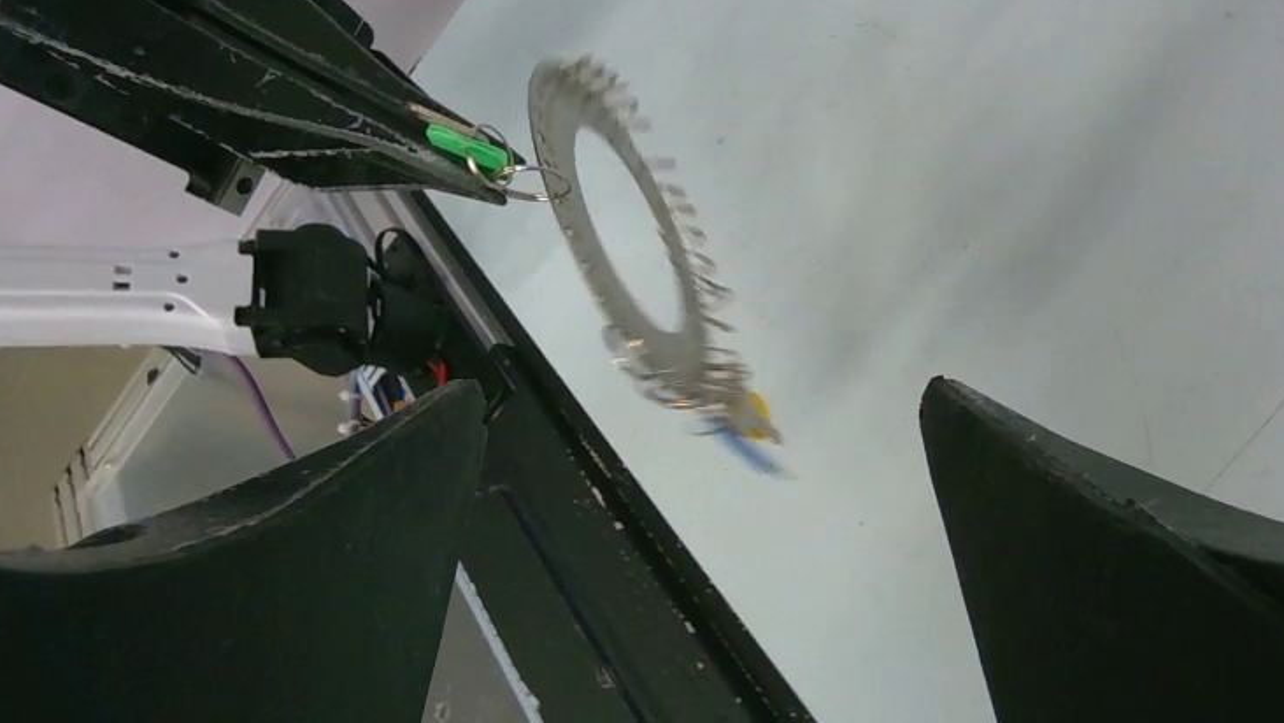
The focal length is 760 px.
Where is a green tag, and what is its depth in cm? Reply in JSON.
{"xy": [490, 157], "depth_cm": 21.1}
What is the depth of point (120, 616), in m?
0.06
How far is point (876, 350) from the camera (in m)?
0.42
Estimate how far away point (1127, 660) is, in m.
0.08
